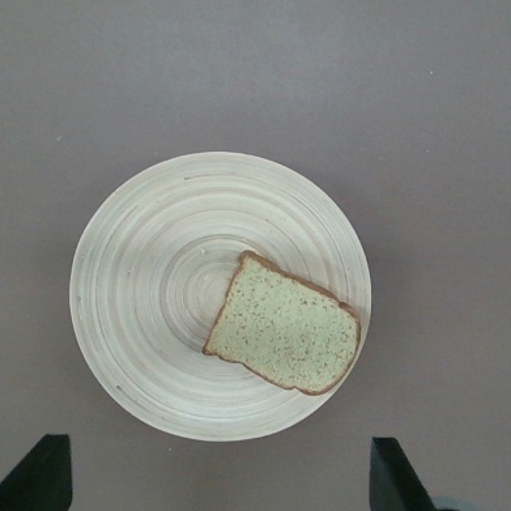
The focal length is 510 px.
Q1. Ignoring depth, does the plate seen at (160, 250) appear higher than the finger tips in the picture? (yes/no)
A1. Yes.

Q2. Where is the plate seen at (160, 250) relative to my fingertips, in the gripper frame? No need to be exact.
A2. Shift 9 cm to the left, 4 cm up and 35 cm forward.

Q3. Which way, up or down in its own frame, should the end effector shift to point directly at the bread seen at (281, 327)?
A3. Move the gripper down.

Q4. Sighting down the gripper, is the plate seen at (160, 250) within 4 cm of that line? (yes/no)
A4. No.

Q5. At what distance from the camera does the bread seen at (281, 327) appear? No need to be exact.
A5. Maybe 51 cm.

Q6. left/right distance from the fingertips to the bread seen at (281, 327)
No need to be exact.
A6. Probably 4 cm to the right.

